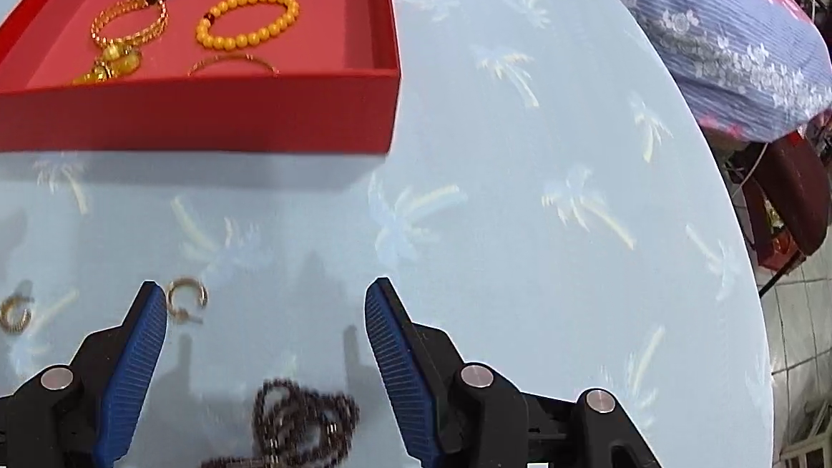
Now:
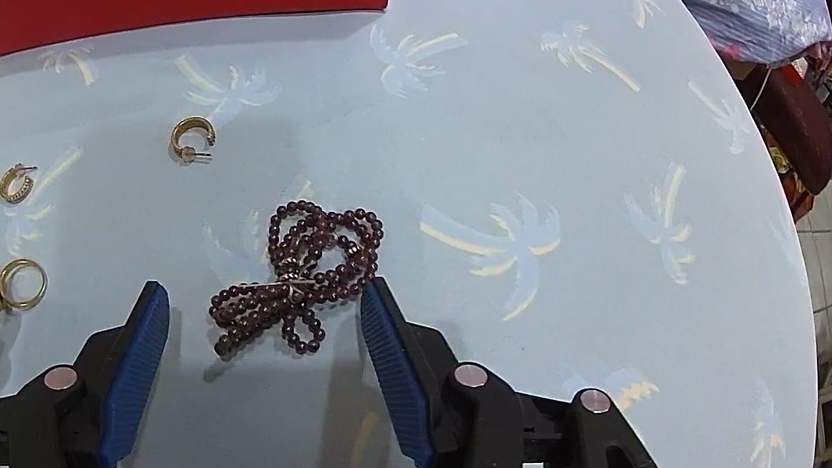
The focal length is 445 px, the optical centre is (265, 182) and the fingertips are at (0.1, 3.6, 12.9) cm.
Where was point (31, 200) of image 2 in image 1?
[30, 334]
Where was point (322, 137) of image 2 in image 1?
[312, 307]
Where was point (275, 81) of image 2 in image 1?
[269, 242]
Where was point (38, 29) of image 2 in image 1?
[32, 136]
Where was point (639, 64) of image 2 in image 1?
[638, 213]
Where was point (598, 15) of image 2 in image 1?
[605, 154]
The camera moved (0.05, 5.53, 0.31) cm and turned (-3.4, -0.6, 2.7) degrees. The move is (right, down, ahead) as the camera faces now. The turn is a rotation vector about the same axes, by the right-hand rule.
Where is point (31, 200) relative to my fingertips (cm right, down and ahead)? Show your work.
In image 1: (30, 334)
Lens distortion: too large to triangulate
Depth by eye ≈ 17.3 cm
Right of the camera ≈ -10.1 cm
Down from the camera ≈ 0.8 cm
From the fingertips = (right, down, depth) - fingertips = (-10.1, 0.8, 17.3) - (0.1, 3.6, 12.9) = (-10.2, -2.8, 4.4) cm
Between the fingers? no
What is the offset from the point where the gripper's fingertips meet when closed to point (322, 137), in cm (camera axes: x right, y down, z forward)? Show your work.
In image 1: (312, 307)
Lens distortion: small
Corrected for the turn = (312, 307) rotated by (3.4, 0.6, -2.7) degrees = (321, 277)
Parallax in y = 277 - 137 = 140 px
Pixels from centre = 277 - 182 = 95 px
Depth = (focal length * move down - pixels from centre * move ahead) / parallax = (445 * 5.53 - 95 * 0.31) / 140 = (2460.85 - 29.45) / 140 = 2431.4 / 140 = 17.4 cm
Right of the camera = (x - centre x) * depth / focal length = (322 - 265) * 17.4 / 445 = 2.2 cm
Down from the camera = (y - centre y) * depth / focal length = (137 - 182) * 17.4 / 445 = -1.8 cm
From the fingertips = (right, down, depth) - fingertips = (2.2, -1.8, 17.4) - (0.1, 3.6, 12.9) = (2.1, -5.4, 4.5) cm
Between the fingers? no
